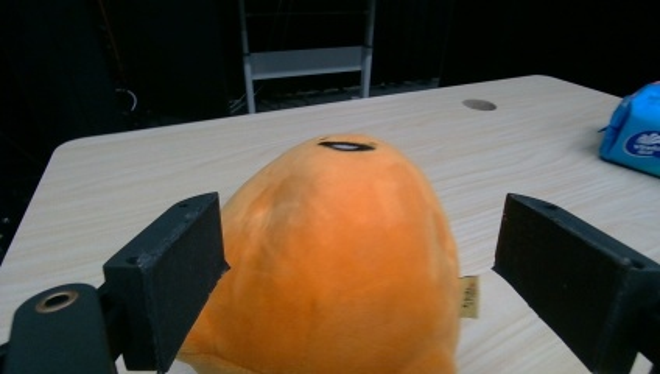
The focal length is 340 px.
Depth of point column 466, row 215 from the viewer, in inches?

11.4in

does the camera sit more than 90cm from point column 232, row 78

yep

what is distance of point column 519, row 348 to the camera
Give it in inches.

7.6in

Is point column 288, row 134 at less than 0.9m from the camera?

yep

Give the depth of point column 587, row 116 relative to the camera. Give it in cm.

48.0cm

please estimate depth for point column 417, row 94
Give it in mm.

540mm

